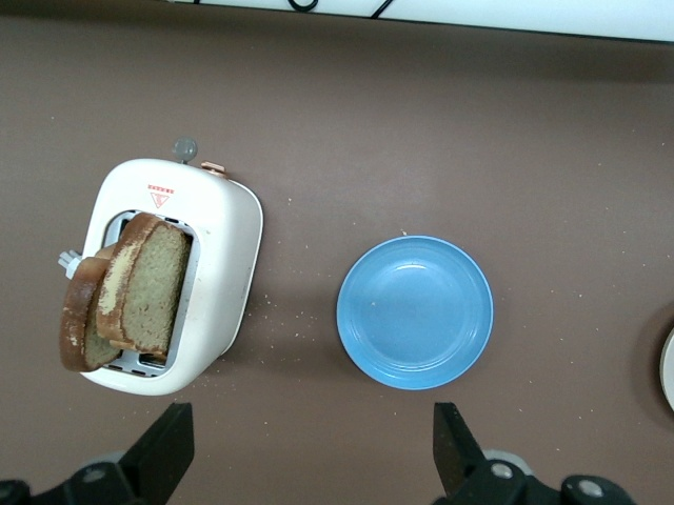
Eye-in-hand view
To look directly at the white toaster, should a person sharing the camera's viewpoint turn left or right?
=> left
Which of the image's two halves, left or right, should you print if you want the white toaster out of the print?
=> right
